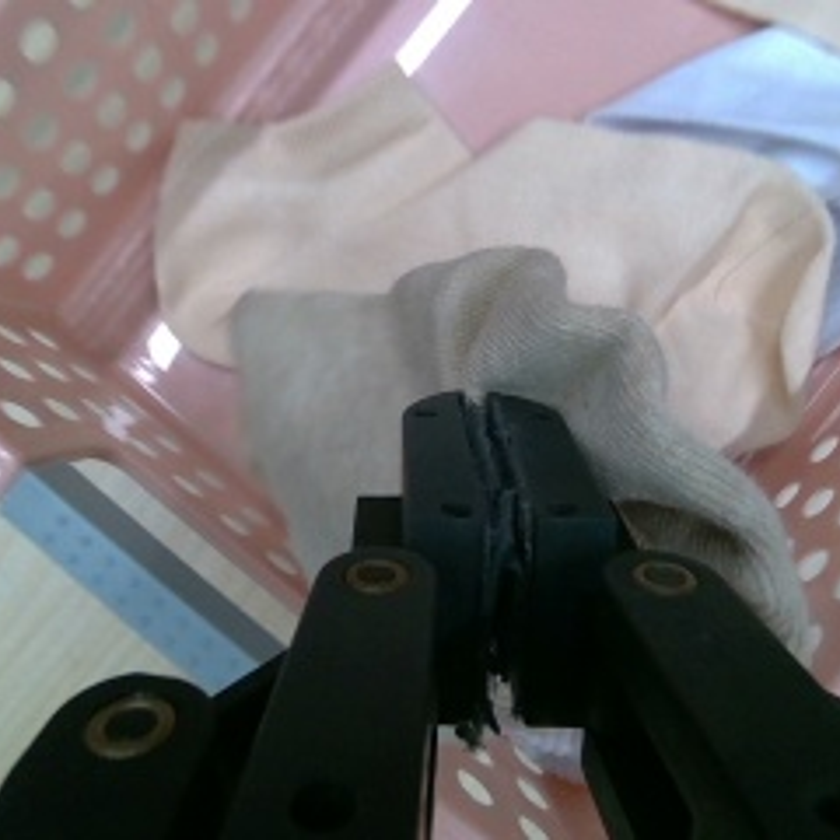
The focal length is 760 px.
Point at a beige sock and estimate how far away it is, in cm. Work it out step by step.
Location: (684, 225)
Opposite edges: (161, 200), (820, 315)
Span in the image = √((820 - 161)² + (315 - 200)²) = 669 px
Physical span ≈ 17.6 cm
Depth = focal length · physical span / span in the image = 760 · 17.6 / 669 = 20.0 cm
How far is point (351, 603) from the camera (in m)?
0.070
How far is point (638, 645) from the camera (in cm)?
6.5
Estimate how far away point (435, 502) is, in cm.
8.6
